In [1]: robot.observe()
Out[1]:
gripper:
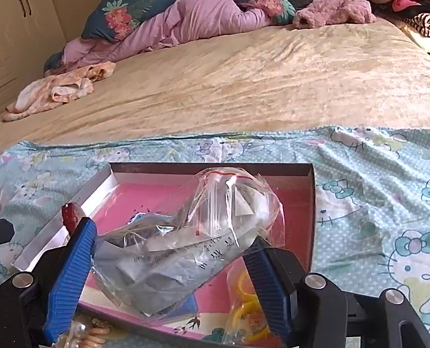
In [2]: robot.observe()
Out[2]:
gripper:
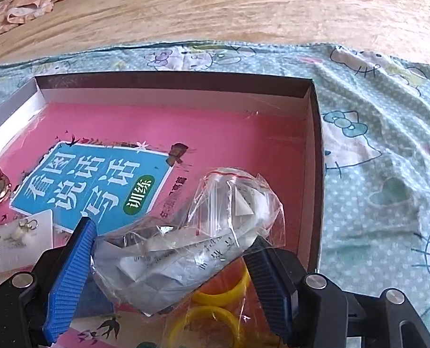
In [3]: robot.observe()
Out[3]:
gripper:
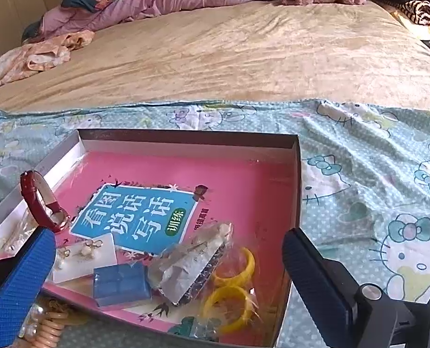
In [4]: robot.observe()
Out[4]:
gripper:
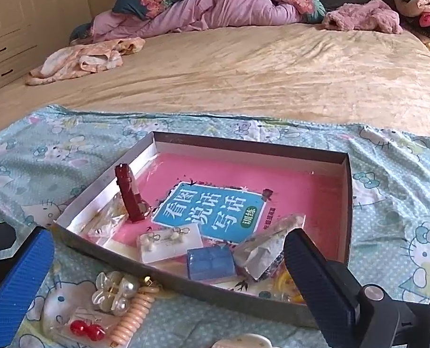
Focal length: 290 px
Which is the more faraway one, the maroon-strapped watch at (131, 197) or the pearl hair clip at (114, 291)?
The maroon-strapped watch.
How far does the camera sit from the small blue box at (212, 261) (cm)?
~25.5 centimetres.
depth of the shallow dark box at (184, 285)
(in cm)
~23.8 centimetres.
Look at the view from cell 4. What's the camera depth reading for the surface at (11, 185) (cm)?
~42.2 centimetres.
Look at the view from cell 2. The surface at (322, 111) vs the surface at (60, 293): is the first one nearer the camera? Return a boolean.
False
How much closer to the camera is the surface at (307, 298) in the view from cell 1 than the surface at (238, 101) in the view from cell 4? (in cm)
53.1 centimetres.
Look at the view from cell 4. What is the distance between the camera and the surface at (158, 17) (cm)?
~138.2 centimetres.
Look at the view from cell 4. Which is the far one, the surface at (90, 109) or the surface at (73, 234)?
The surface at (90, 109).
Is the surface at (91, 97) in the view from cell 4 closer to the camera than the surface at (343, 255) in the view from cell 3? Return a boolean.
False
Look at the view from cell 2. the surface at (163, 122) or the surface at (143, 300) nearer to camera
The surface at (143, 300).
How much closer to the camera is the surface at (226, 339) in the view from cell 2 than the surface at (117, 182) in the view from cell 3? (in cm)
21.1 centimetres.
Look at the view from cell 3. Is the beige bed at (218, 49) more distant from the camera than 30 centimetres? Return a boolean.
True
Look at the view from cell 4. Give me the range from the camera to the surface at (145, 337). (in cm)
~22.7 centimetres.
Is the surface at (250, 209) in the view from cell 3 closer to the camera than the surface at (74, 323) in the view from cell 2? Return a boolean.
False
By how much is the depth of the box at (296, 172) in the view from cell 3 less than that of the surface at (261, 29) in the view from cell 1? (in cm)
107.4 centimetres.
